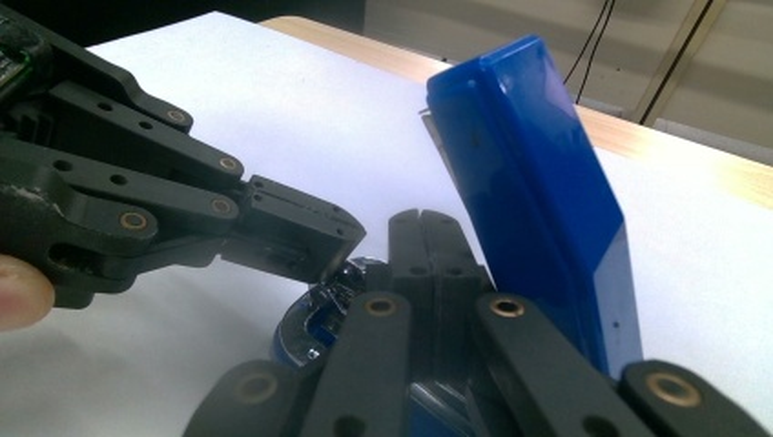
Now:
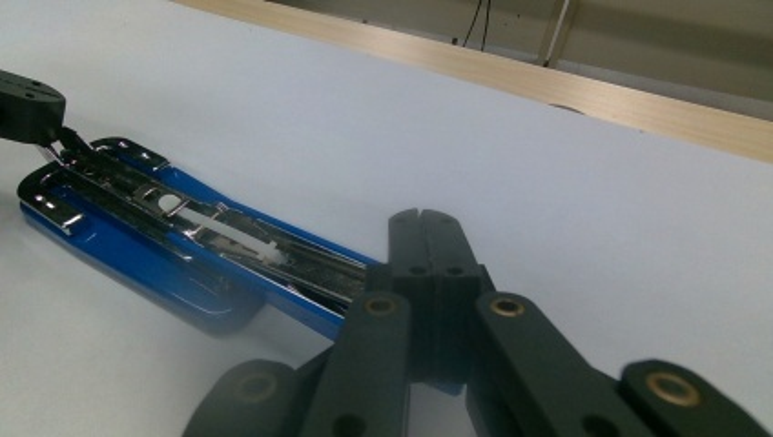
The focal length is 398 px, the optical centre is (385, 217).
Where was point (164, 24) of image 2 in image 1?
[345, 83]
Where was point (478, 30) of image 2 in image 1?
[575, 81]
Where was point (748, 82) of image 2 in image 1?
out of view
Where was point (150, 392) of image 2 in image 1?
out of view
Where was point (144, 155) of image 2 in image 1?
hidden
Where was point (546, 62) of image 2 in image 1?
[642, 120]
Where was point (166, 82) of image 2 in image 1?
[373, 163]
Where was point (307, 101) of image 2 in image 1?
hidden
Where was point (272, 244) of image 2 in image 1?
out of view
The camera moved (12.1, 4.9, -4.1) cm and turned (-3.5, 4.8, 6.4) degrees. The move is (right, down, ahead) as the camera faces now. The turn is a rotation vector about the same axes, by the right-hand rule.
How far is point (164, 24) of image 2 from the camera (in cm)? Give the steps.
Match in image 1: (345, 83)
Lens distortion: small
Without the rotation = (345, 83) rotated by (3.5, -4.8, -6.4) degrees = (293, 61)
Parallax in x = 293 − 164 = 129 px
Pixels from centre = 293 − 385 = -92 px
Depth = (focal length × move right − pixels from centre × move ahead) / parallax = (398 × 12.1 − (-92) × (-4.1)) / 129 = (4815.8 − 377.2) / 129 = 4438.6 / 129 = 34.4 cm
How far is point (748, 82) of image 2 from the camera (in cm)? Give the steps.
Match in image 1: out of view, so can't triangulate
Depth by eye ≈ 111.8 cm
